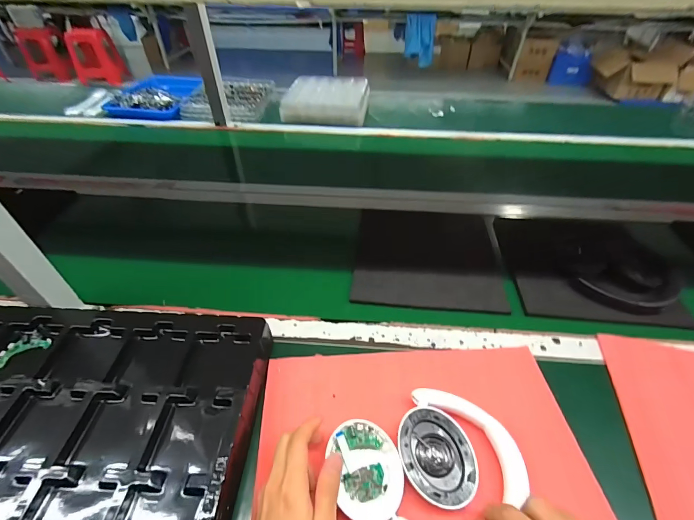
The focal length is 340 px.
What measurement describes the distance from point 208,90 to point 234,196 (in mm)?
329

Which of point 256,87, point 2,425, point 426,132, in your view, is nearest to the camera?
point 2,425

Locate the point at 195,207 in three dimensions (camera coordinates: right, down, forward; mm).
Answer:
(-559, -192, 1254)

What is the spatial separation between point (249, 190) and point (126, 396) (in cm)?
90.5

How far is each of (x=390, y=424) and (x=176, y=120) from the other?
1.124 m

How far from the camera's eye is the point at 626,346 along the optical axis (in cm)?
49.3

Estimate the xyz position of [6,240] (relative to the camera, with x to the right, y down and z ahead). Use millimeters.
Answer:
(-436, -24, 436)

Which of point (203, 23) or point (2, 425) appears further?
point (203, 23)

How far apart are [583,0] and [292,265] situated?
49.81 inches

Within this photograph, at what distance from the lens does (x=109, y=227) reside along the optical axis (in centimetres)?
108.3

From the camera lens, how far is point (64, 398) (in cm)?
41.9

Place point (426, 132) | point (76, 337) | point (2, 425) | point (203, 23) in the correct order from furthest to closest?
1. point (426, 132)
2. point (203, 23)
3. point (76, 337)
4. point (2, 425)

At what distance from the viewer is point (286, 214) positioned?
53.93 inches

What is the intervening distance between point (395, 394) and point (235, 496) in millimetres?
214

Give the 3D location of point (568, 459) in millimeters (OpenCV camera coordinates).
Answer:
(251, 227, 386)

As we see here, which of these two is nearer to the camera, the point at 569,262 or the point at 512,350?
the point at 512,350

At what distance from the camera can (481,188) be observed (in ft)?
4.422

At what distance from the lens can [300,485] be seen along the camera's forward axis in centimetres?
31.5

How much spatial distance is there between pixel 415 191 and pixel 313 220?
1.486 feet

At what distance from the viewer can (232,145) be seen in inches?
43.57

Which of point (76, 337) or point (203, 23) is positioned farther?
point (203, 23)

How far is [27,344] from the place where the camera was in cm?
46.3

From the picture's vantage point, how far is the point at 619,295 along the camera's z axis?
557 millimetres
